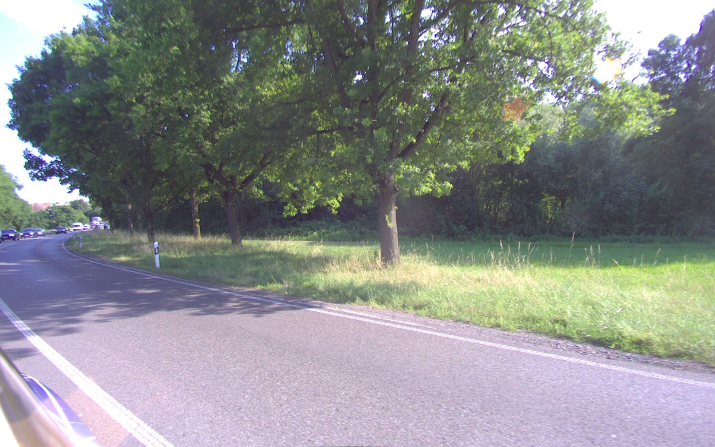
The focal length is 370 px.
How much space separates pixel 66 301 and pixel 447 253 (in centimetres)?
1764

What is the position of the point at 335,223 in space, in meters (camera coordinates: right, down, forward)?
(-1.71, 0.12, 39.34)

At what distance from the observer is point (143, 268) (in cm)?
1466

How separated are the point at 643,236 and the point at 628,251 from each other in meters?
5.02

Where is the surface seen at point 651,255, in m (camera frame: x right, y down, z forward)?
(14.12, 1.51, 17.53)

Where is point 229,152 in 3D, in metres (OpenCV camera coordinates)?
(-5.71, -3.18, 17.38)

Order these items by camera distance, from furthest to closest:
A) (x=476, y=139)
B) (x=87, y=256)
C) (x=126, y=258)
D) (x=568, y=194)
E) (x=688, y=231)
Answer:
(x=568, y=194) → (x=688, y=231) → (x=87, y=256) → (x=126, y=258) → (x=476, y=139)

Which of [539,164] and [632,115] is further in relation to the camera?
[539,164]

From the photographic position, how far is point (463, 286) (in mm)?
9085

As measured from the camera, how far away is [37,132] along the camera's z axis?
20.3 metres

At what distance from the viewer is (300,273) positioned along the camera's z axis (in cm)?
1182

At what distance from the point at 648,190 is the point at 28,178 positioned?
3995cm

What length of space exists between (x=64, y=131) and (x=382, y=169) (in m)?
16.6

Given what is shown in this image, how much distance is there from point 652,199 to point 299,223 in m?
29.5

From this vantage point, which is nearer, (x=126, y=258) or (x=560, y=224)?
(x=126, y=258)

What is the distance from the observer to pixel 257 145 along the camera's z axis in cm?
1468

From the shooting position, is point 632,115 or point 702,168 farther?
point 702,168

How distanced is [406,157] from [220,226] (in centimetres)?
3820

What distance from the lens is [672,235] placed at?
23.3 m

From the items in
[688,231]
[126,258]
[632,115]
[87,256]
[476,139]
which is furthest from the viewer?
[688,231]

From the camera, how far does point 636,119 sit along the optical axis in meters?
8.03

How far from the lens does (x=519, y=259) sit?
18.3 metres

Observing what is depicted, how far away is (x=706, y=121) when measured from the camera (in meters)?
23.4
